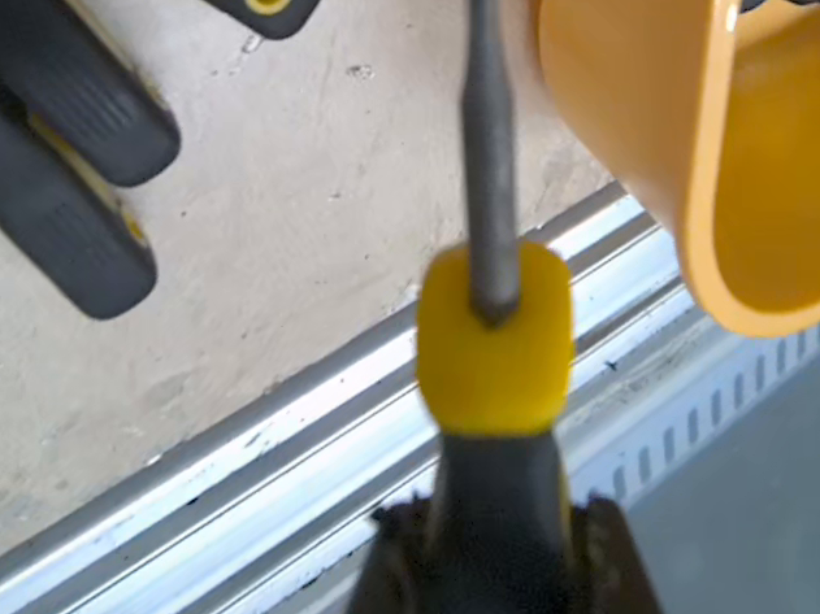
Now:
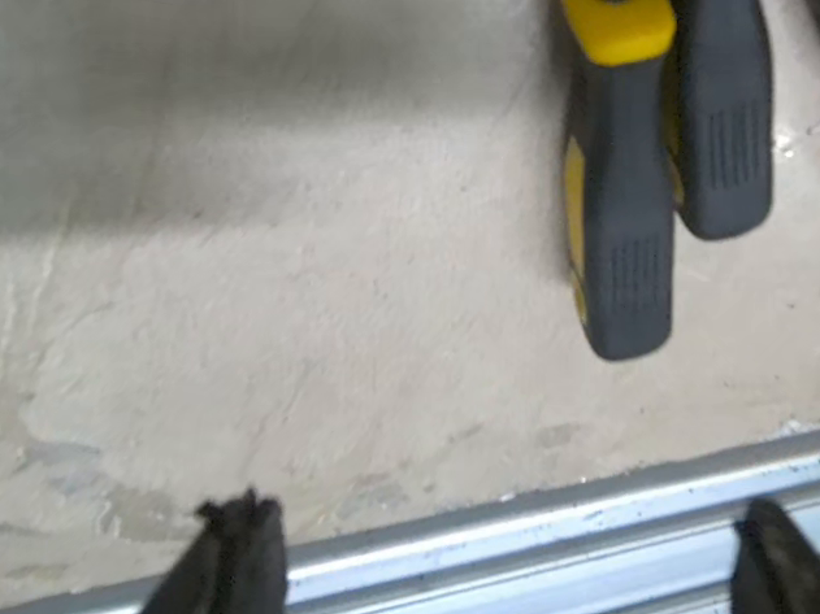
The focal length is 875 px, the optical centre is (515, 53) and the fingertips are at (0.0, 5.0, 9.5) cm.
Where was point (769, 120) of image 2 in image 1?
[131, 64]
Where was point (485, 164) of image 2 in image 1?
out of view
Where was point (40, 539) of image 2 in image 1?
out of view
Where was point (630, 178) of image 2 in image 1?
[2, 166]
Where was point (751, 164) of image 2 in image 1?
[115, 110]
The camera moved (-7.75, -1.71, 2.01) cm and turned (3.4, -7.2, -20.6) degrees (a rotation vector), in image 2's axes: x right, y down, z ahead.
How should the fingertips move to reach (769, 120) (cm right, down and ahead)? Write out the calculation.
In image 1: (131, 64)
Lens distortion: small
With the camera's turn undone = (131, 64) rotated by (-3.4, 7.2, 20.6) degrees = (265, 3)
Shift in x = 265 - 769 = -504 px
Pixels from centre = 265 - 515 = -250 px
Depth = (focal length * move right - pixels from centre * move ahead) / shift = (875 * (-7.75) - (-250) * 2.01) / (-504) = (-6781.25 - (-502.5)) / (-504) = -6278.75 / (-504) = 12.5 cm
Right of the camera = (x - centre x) * depth / focal length = (769 - 515) * 12.5 / 875 = 3.6 cm
Down from the camera = (y - centre y) * depth / focal length = (120 - 53) * 12.5 / 875 = 1.0 cm
From the fingertips = (right, down, depth) - fingertips = (3.6, 1.0, 12.5) - (0.0, 5.0, 9.5) = (3.6, -4.0, 3.0) cm
Between the fingers? no
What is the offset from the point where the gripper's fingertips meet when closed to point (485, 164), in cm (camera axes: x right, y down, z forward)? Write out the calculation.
In image 1: out of view, so can't triangulate
Estimated depth ~ 12.9 cm
Right of the camera = (x - centre x) * depth / focal length = (485 - 515) * 12.9 / 875 = -0.4 cm
Down from the camera = (y - centre y) * depth / focal length = (164 - 53) * 12.9 / 875 = 1.6 cm
From the fingertips = (right, down, depth) - fingertips = (-0.4, 1.6, 12.9) - (0.0, 5.0, 9.5) = (-0.4, -3.4, 3.4) cm
Between the fingers? no
